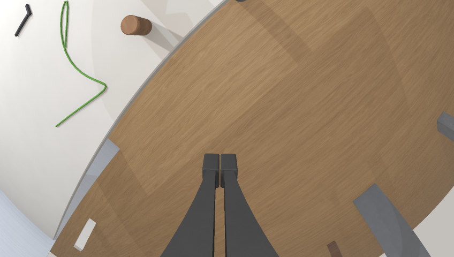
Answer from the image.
shift to point the jaws at the cylinder located at column 135, row 25 = left: 8.8 cm, then up: 10.9 cm
the surface at column 83, row 147 left/right of gripper = left
the surface at column 181, row 2 distance from fingertips = 19.4 cm
fingertips to the cylinder located at column 135, row 25 along approach axis = 8.1 cm
TCP to the surface at column 83, row 147 along tool axis = 12.5 cm
